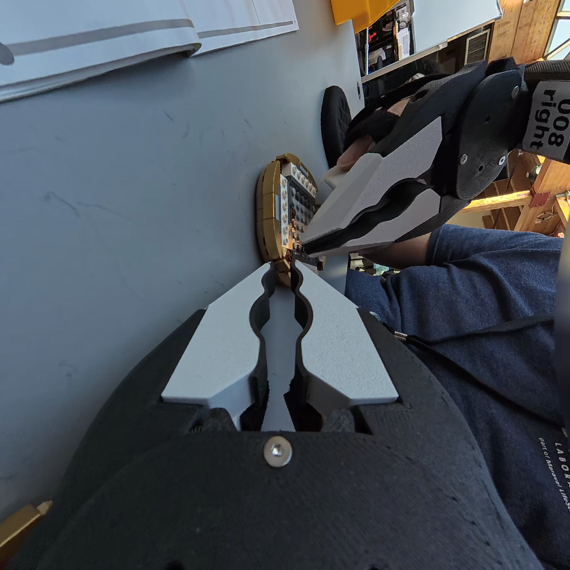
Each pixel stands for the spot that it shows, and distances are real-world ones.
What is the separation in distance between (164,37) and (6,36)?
1.84 inches

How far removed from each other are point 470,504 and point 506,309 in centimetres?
34.8

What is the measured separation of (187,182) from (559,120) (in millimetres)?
207

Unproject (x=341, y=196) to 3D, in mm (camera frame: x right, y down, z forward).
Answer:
(33, -52, 140)

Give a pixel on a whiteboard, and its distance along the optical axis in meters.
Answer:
(447, 21), 2.098 meters

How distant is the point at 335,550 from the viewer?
1.51 inches

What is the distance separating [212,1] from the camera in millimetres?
129

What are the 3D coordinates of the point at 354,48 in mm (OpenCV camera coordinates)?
(154, -525, 530)

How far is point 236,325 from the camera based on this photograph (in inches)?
3.46

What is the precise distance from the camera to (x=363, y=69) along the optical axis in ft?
12.786

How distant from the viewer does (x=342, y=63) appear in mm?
415

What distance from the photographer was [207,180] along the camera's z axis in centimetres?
12.3

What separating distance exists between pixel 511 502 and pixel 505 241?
33.5cm

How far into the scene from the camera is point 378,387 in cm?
6.7

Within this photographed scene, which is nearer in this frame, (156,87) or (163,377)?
(163,377)

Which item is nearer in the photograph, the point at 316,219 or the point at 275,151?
the point at 316,219

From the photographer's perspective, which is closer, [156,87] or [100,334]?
[100,334]

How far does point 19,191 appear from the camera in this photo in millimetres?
63

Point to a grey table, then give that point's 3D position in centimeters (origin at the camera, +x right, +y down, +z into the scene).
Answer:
(129, 191), at (-5.7, -3.5, 8.8)
